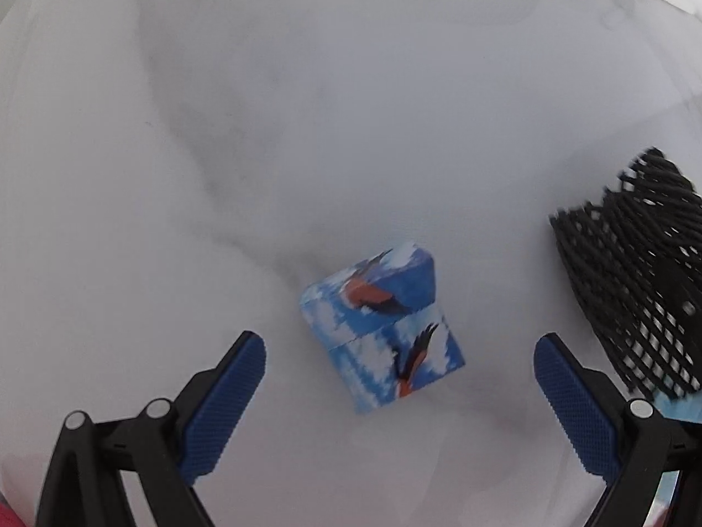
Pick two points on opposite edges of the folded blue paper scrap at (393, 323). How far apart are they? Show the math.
Real size ≈ 4.8 cm
Edge pixels: (329, 355), (436, 303)
Size in the image = √((436 − 329)² + (355 − 303)²) = 119 px
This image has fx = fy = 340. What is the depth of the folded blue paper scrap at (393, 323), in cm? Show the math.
Distance from the camera = focal length × real size ÷ size in the image = 340 × 4.8 ÷ 119 = 13.7 cm
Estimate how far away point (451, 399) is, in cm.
16.3
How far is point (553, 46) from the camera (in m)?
0.203
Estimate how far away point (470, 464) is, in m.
0.162
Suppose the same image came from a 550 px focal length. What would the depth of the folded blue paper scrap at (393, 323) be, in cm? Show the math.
Distance from the camera = focal length × real size ÷ size in the image = 550 × 4.8 ÷ 119 = 22.2 cm
